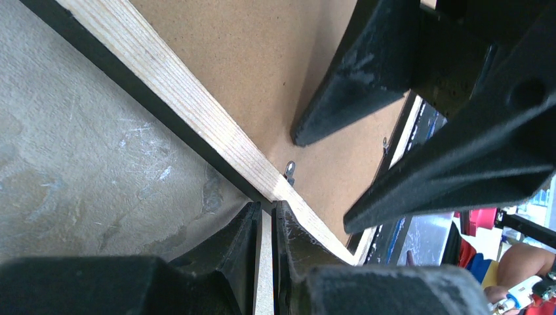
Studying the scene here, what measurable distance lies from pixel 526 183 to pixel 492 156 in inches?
1.03

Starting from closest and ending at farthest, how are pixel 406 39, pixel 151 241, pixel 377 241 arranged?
pixel 151 241 < pixel 406 39 < pixel 377 241

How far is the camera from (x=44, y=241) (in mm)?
90

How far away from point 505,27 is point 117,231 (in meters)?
0.16

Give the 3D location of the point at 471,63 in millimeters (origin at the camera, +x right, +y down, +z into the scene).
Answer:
(82, -42, 121)

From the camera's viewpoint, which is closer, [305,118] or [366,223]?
[366,223]

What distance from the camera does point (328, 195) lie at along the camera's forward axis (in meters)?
0.21

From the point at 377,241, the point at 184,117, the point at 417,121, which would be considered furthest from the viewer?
the point at 417,121

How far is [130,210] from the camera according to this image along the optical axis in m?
0.11

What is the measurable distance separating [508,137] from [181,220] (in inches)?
5.47

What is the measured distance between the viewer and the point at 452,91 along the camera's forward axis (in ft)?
0.46

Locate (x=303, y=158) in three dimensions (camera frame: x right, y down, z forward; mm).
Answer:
(14, -1, 177)

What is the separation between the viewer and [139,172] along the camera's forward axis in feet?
0.36

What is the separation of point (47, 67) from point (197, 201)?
75mm

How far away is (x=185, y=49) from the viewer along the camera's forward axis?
104 millimetres

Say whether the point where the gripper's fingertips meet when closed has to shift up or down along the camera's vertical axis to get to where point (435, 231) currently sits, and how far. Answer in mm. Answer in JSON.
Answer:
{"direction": "down", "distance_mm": 133}

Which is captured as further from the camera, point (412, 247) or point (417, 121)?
point (412, 247)

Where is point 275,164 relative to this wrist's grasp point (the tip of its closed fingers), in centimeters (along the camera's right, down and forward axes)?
(0.4, -2.3, 0.8)

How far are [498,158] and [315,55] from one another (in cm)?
10.4

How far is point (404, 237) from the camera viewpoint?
0.42 m

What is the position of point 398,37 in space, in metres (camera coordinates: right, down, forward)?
(0.057, -0.060, 0.135)

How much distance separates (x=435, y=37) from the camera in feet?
0.44

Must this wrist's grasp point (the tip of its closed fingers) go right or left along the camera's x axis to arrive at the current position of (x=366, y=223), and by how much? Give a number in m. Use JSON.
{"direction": "right", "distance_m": 0.043}

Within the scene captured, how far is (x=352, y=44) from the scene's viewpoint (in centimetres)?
13.1

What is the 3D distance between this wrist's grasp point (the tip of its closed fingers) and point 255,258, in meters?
0.04

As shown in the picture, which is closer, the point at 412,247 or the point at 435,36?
the point at 435,36

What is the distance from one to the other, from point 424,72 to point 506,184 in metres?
0.07
